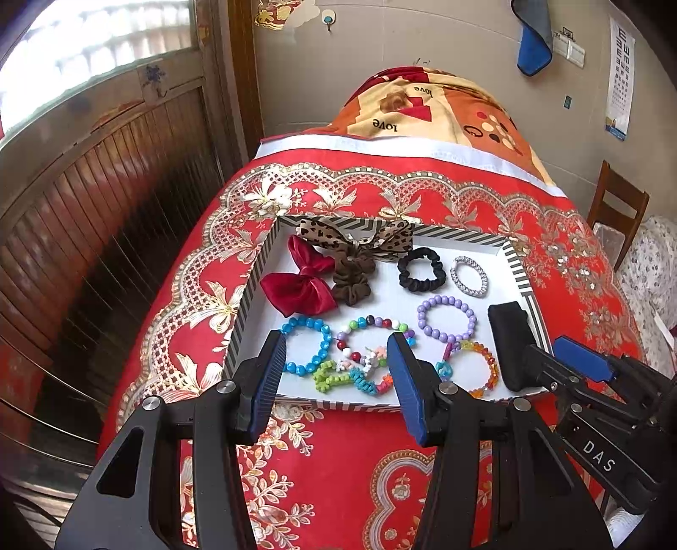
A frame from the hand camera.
### Using depth, how far is pixel x=381, y=476 from pixel x=480, y=209?
roughly 430 mm

### What is the direct line distance between pixel x=237, y=394 and pixel x=442, y=433?
They're about 66 mm apart.

### closer one? pixel x=442, y=433 / pixel x=480, y=209
Pixel x=442, y=433 is nearer.

### Where along the depth axis is pixel x=141, y=347, counting from the camera?
242 mm or so.

### Is pixel x=535, y=375 more distant from the camera than 50 mm? True or false?
True.

### Quick one: depth of pixel x=512, y=268?
Depth: 298 mm.

